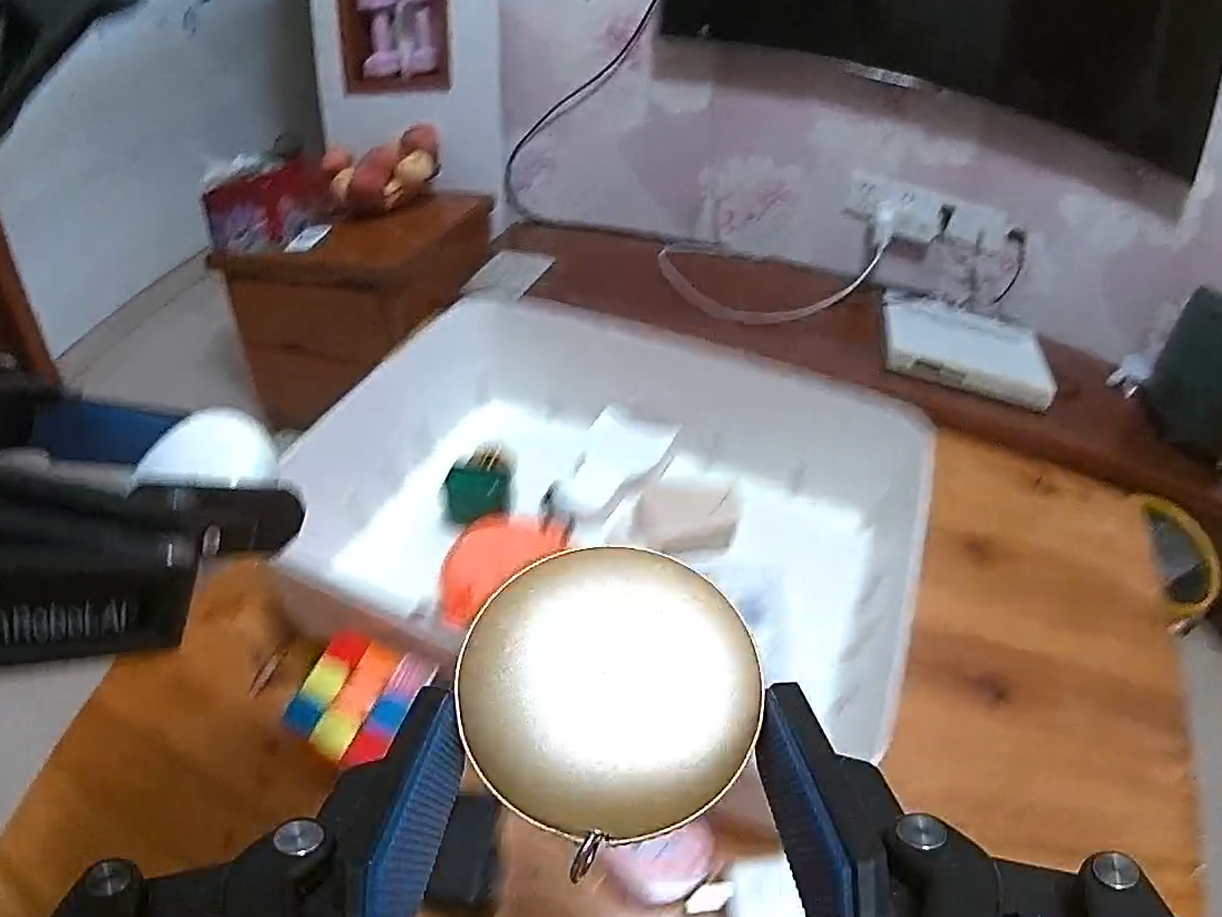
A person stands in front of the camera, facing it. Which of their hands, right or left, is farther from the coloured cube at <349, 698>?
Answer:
left
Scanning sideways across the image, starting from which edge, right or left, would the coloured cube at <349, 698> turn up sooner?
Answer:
left
